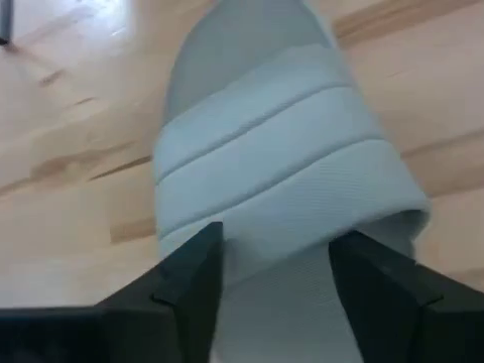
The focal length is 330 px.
To face the light grey slide head-on, the hand should translate 0.2 centimeters left and 2.1 centimeters up.
Along where the gripper points, the separation between its tips and the light grey slide is 1.3 centimeters.
